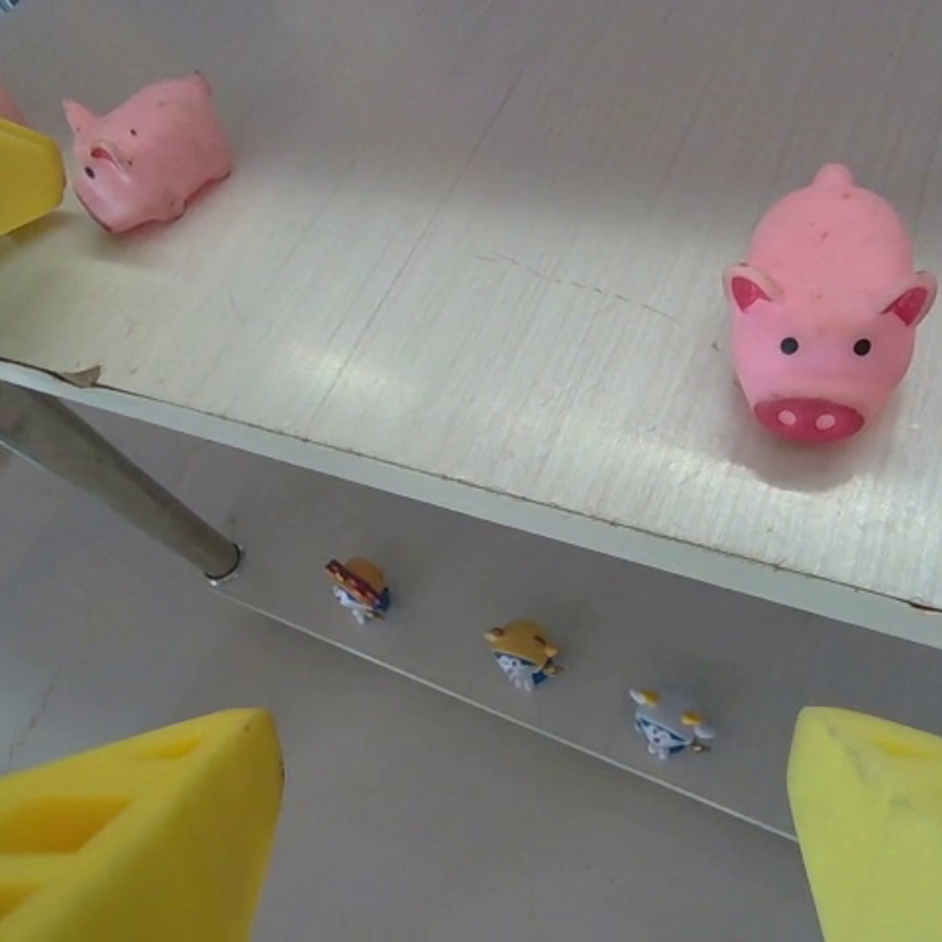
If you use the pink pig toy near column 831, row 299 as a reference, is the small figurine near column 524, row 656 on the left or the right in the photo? left
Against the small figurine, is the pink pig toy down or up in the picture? up
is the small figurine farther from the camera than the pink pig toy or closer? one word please farther
